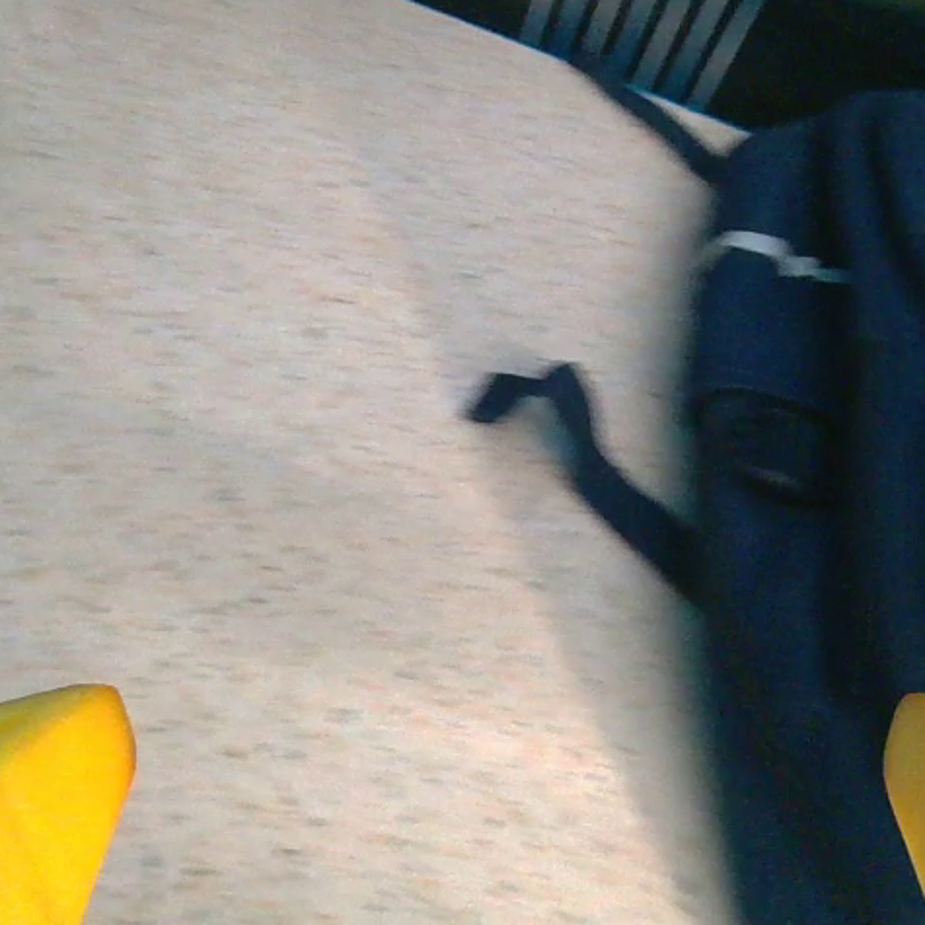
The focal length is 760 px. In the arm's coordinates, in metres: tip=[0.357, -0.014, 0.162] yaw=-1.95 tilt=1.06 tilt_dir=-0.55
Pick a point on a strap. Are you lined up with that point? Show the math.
Strap: at (633, 515)
Going straight down, the gripper lands at: (358, 844)
Error right in the image: about 0.093 m
Error up in the image: about 0.117 m
Image right, in the arm's axes = (cos(yaw), sin(yaw)) = (cos(-1.95), sin(-1.95)) = (-0.370, -0.929)
Image up, in the arm's axes = (-sin(yaw), cos(yaw)) = (0.929, -0.370)
Move = error right * image right + error up * image up = 0.093 * (-0.370, -0.929) + 0.117 * (0.929, -0.370) = (0.074, -0.130) m
New position = tip + move = (0.357, -0.014) + (0.074, -0.130) = (0.431, -0.144) m
Length of the move = sqrt(0.074^2 + (-0.130)^2) = 0.150 m
Lined up (within 0.02 m)? 0.150 >= 0.02, so no
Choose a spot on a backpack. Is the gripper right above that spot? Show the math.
Backpack: at (900, 398)
Going straight down, the gripper lands at: (358, 844)
Error right in the image: about 0.158 m
Error up in the image: about 0.132 m
Image right, in the arm's axes = (cos(yaw), sin(yaw)) = (cos(-1.95), sin(-1.95)) = (-0.370, -0.929)
Image up, in the arm's axes = (-sin(yaw), cos(yaw)) = (0.929, -0.370)
Move = error right * image right + error up * image up = 0.158 * (-0.370, -0.929) + 0.132 * (0.929, -0.370) = (0.064, -0.196) m
New position = tip + move = (0.357, -0.014) + (0.064, -0.196) = (0.421, -0.210) m
Length of the move = sqrt(0.064^2 + (-0.196)^2) = 0.206 m
Lined up (within 0.02 m)? 0.206 >= 0.02, so no
